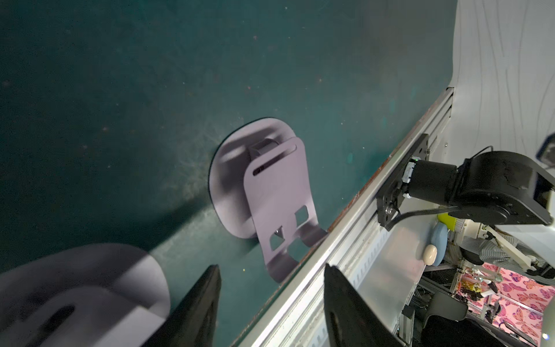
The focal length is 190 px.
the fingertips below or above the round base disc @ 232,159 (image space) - Below.
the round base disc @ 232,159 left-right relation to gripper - Left.
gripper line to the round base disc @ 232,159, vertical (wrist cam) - Up by 3.4 cm.
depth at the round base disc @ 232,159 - 12.8 cm.
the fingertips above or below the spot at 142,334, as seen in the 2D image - Above.
